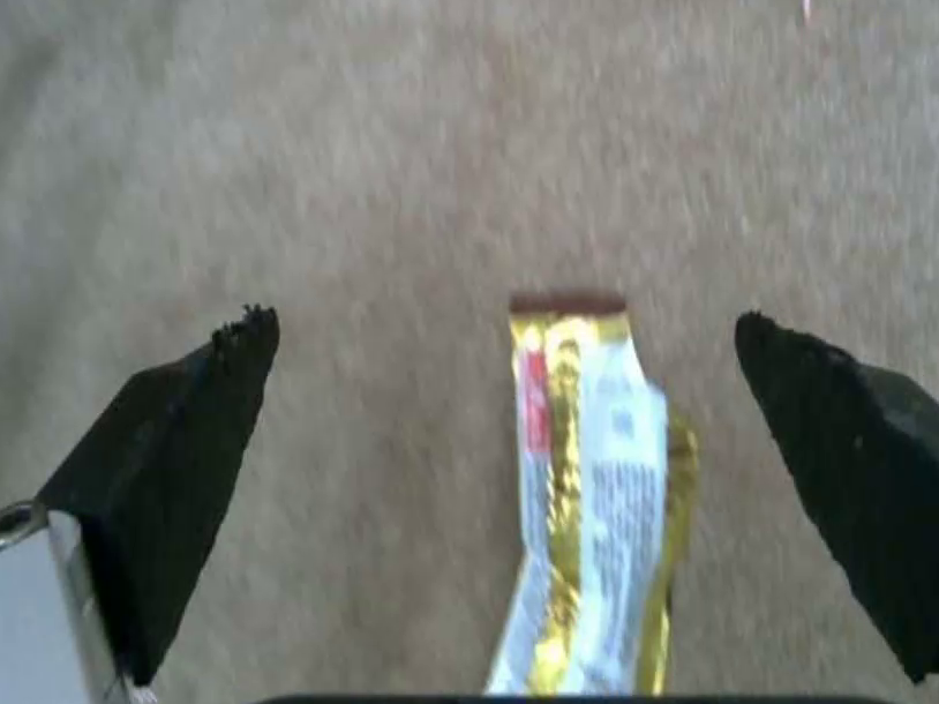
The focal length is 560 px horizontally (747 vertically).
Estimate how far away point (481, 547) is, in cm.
26.2
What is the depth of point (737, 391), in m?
0.252
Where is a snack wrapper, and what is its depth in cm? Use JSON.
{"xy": [595, 492], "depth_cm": 23.2}
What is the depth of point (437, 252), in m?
0.315
